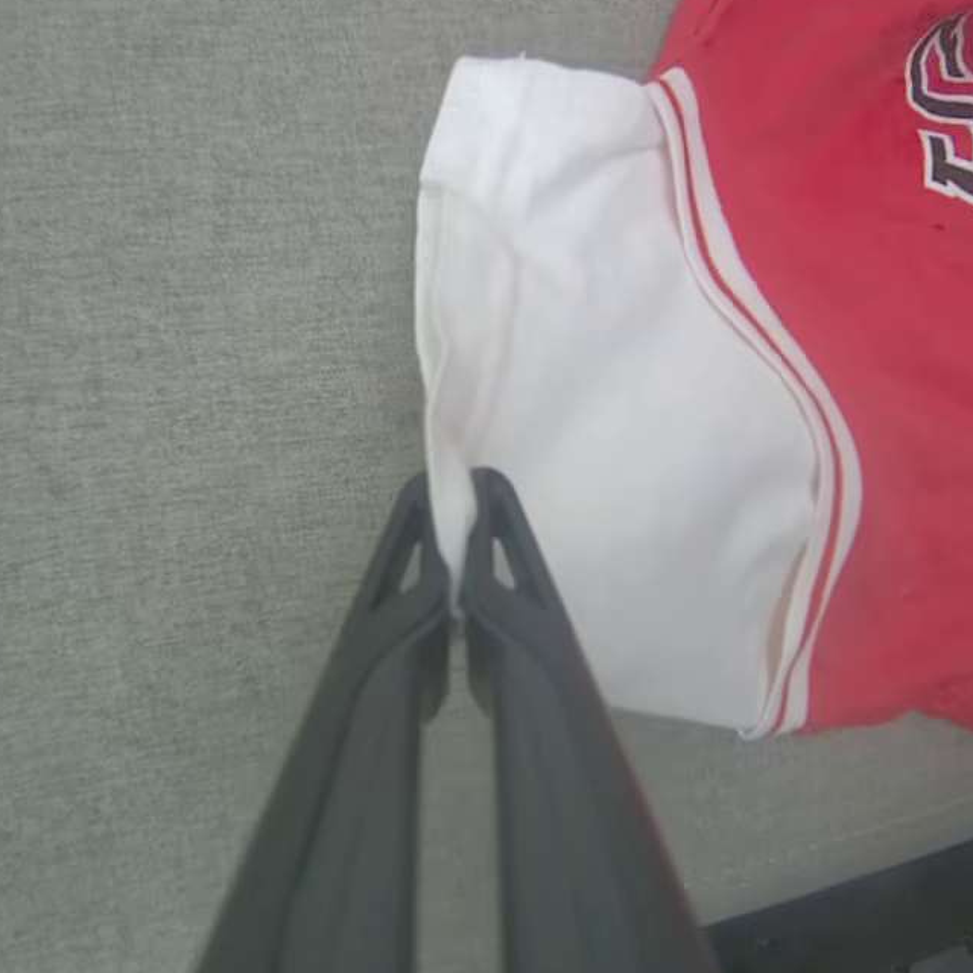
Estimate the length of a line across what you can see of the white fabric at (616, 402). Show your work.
True size ≈ 15.2 cm
Opposite edges: (616, 78), (616, 704)
Apparent size = 704 - 78 = 626 px
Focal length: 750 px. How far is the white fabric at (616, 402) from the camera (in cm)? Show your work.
Distance from the camera = focal length · true size / apparent size = 750 · 15.2 / 626 = 18.2 cm
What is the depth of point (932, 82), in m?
0.21
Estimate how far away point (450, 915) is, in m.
0.16
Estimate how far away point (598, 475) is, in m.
0.17
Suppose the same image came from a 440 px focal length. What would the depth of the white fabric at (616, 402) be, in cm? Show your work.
Distance from the camera = focal length · true size / apparent size = 440 · 15.2 / 626 = 10.7 cm
